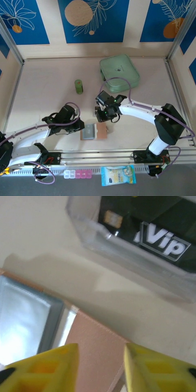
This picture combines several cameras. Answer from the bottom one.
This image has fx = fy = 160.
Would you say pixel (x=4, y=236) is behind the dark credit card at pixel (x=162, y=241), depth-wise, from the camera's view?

Yes

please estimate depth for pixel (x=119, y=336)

13.3 centimeters

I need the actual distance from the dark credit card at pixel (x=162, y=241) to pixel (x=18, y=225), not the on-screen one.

12.9 centimeters

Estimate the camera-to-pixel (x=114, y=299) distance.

14.1 centimeters

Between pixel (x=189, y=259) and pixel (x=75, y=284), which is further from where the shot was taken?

Pixel (x=75, y=284)

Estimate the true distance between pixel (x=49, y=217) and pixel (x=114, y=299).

9.1 centimeters

